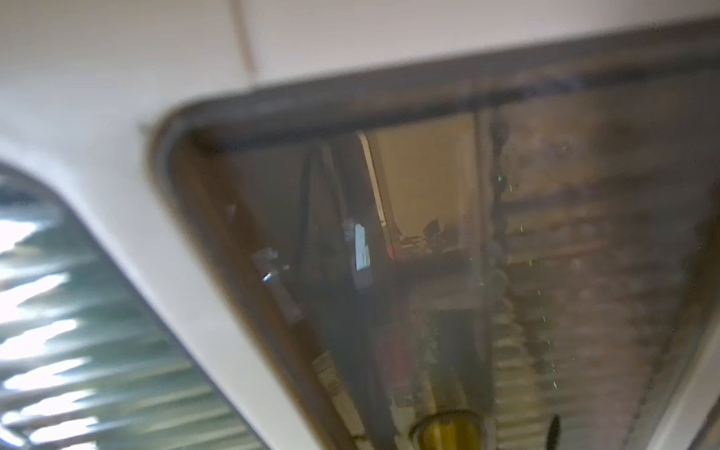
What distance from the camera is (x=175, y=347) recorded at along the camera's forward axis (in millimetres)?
72

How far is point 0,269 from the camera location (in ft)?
0.196

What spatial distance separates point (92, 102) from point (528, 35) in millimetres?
43

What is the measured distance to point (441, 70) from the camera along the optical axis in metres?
0.045

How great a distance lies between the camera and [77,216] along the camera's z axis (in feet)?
0.178

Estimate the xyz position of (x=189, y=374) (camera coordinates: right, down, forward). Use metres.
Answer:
(-0.026, 0.022, 0.076)

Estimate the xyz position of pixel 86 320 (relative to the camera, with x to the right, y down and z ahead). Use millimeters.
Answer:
(-36, 12, 67)

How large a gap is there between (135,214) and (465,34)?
1.57 inches

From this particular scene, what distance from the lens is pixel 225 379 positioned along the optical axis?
7.6 cm

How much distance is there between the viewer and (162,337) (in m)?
0.071

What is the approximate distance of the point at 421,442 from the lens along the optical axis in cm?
8.9

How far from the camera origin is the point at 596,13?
1.63 inches

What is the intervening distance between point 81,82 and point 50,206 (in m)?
0.014

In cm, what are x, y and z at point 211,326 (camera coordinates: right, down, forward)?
(-2.0, 1.3, 6.8)

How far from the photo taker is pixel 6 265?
5.9cm
